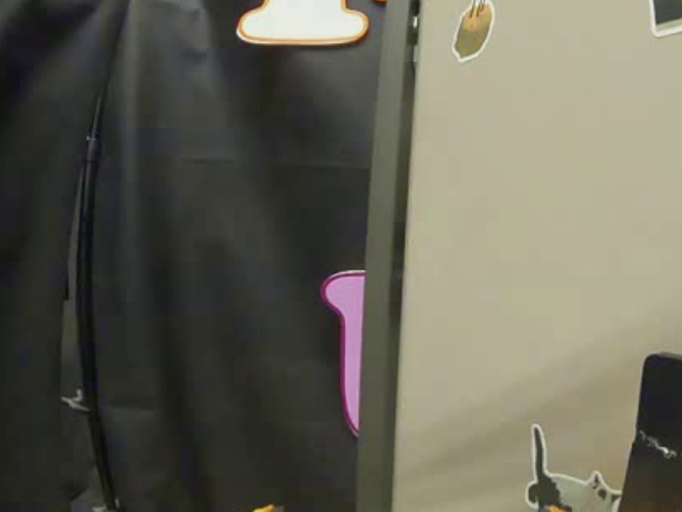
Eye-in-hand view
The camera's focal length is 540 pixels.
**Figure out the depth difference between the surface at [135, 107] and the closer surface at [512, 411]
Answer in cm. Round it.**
48 cm

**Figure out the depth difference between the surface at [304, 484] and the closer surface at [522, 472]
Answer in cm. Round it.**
49 cm

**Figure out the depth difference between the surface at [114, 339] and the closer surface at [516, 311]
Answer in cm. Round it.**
47 cm

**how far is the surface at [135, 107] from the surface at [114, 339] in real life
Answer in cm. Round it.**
36 cm

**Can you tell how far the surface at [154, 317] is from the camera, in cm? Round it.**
68 cm

